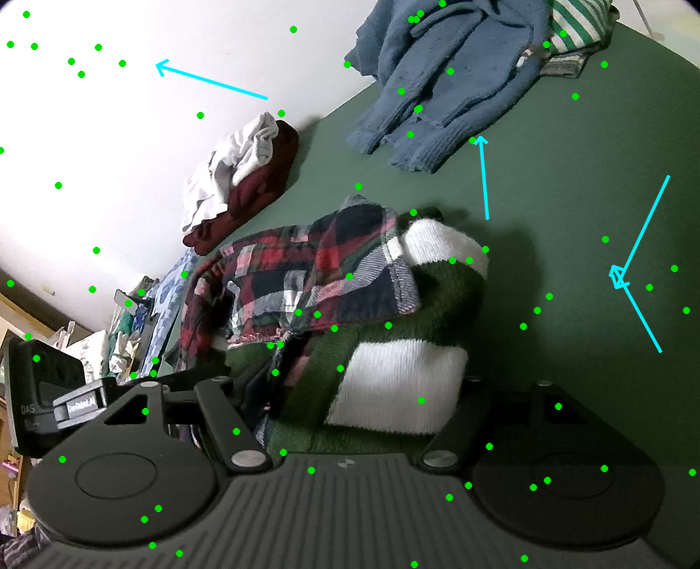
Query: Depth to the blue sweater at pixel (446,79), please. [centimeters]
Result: About 26.1 cm
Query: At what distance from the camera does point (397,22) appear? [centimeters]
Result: About 26.9 cm
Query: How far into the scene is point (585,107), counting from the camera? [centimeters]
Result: About 16.2 cm
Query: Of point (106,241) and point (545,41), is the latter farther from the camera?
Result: No
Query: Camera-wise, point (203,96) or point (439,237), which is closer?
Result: Point (439,237)
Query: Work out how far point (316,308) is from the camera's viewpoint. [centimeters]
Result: About 11.9 cm
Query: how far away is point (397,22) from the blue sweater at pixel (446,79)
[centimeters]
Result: About 9.8 cm
